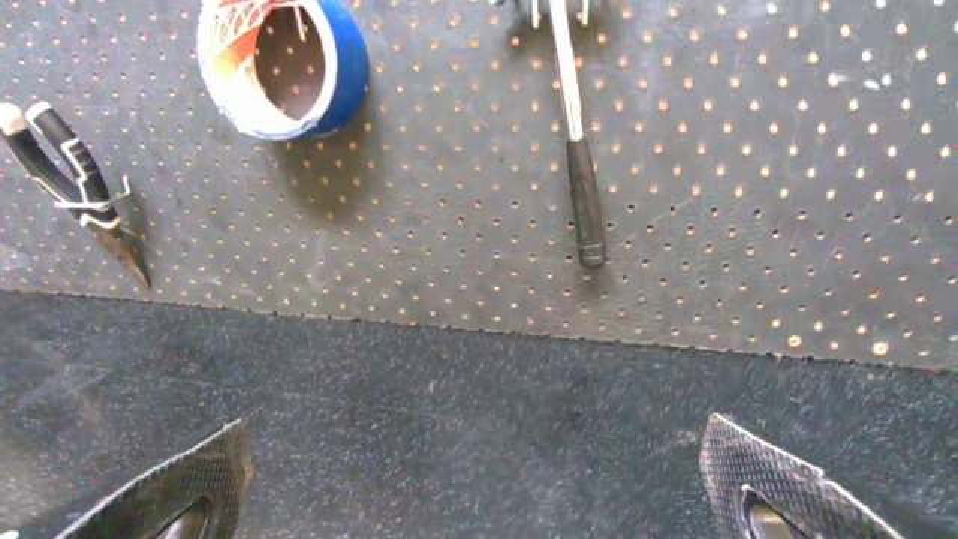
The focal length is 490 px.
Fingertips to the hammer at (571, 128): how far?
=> Approximately 0.239 meters.
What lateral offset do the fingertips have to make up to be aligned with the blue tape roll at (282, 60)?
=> Left by 0.135 meters.
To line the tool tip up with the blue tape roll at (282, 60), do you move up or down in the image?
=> Up.
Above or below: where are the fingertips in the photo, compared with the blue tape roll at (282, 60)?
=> Below.
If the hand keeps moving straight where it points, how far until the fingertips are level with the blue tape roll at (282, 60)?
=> Approximately 0.277 meters.
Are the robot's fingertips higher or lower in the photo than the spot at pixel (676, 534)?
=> Higher.
